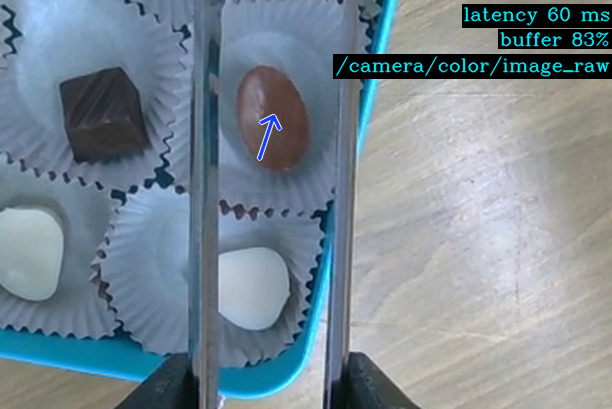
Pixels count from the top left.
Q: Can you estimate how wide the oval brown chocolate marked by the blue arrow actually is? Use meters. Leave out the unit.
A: 0.025
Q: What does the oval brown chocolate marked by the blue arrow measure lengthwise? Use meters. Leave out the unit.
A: 0.037
